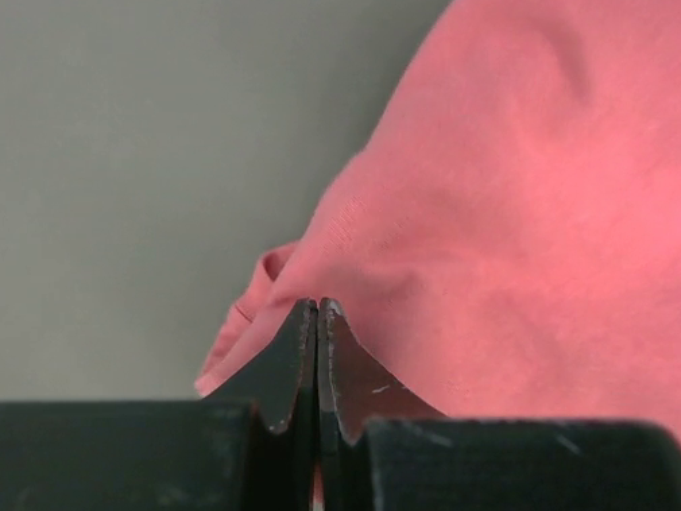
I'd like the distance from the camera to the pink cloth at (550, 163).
13.8 cm
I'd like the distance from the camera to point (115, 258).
21.9 cm
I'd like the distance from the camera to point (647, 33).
13.8 cm
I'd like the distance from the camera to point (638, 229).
14.5 cm
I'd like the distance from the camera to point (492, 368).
14.9 cm
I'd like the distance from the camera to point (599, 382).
15.3 cm
